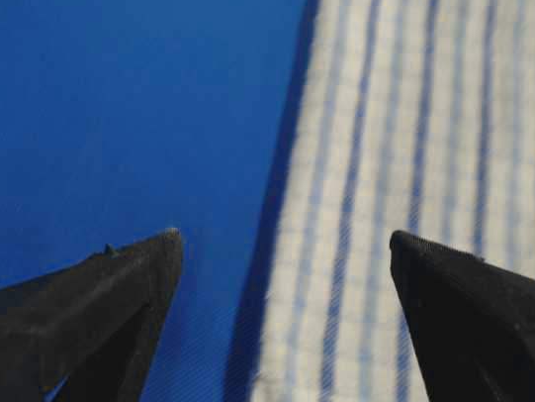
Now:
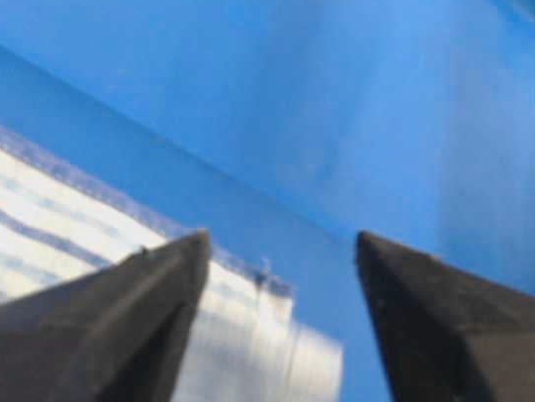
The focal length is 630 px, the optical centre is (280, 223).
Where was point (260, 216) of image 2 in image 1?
out of view
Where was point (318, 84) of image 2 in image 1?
out of view
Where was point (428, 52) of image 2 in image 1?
out of view
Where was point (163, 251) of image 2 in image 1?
on the gripper
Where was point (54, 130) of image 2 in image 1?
out of view
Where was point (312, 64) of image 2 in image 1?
out of view
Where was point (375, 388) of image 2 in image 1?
out of view
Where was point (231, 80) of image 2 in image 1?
out of view
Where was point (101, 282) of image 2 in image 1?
on the gripper
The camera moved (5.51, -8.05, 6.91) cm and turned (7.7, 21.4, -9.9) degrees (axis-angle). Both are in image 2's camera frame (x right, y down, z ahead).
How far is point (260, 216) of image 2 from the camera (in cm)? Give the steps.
Same point in image 1: out of view, so can't triangulate
Estimated depth ~ 29.9 cm
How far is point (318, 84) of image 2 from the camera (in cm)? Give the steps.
Same point in image 1: out of view, so can't triangulate
Estimated depth ~ 35.7 cm
